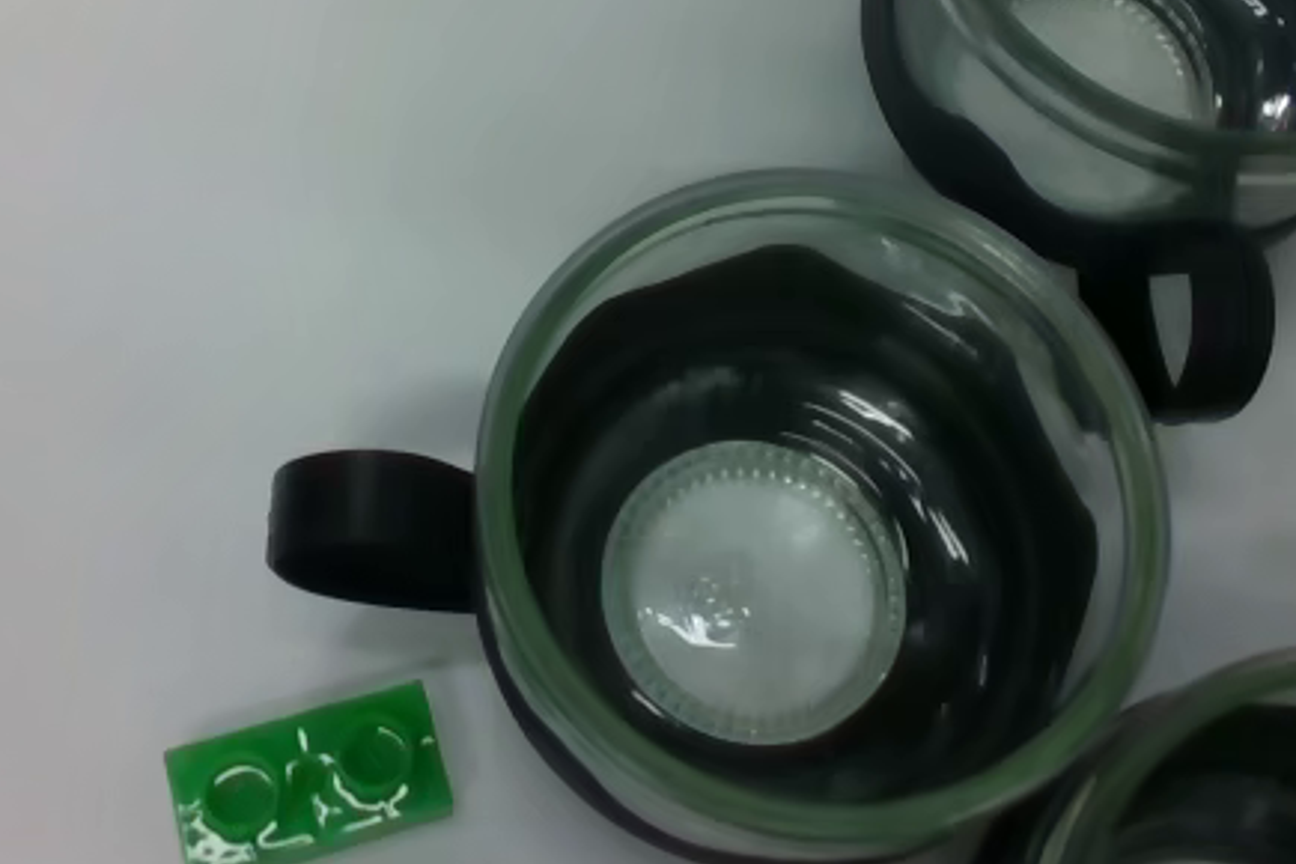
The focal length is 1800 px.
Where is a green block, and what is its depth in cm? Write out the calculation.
Position in the image: (305, 788)
Endpoints: (179, 822), (440, 748)
Apparent span = √((440 − 179)² + (822 − 748)²) = 271 px
Actual span ≈ 3.1 cm
Depth = focal length × actual span ÷ apparent span = 1800 × 3.1 ÷ 271 = 20.6 cm
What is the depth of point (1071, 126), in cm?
22.2
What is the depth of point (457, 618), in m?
0.232
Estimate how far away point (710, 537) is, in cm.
23.9
